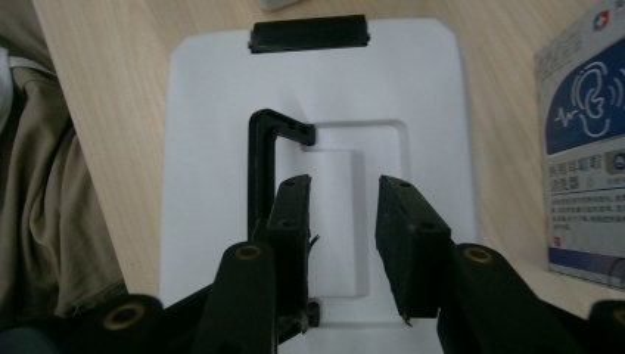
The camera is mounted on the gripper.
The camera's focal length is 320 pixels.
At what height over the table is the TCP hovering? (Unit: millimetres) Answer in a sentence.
I'd estimate 90 mm.

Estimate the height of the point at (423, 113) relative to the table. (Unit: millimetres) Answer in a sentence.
Its height is 28 mm.

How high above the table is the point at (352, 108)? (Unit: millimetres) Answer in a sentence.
It's 27 mm up.

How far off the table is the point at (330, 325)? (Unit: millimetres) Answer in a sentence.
Its height is 26 mm.

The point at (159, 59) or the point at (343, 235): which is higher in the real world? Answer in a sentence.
It's the point at (343, 235).

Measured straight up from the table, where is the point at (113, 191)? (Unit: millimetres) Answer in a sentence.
It's 0 mm up.

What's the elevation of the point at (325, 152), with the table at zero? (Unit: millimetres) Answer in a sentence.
It's 27 mm up.

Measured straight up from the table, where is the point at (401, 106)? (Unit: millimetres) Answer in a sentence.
It's 27 mm up.

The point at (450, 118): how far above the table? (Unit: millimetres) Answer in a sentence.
It's 28 mm up.

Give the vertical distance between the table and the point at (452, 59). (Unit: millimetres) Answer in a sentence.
It's 29 mm up.

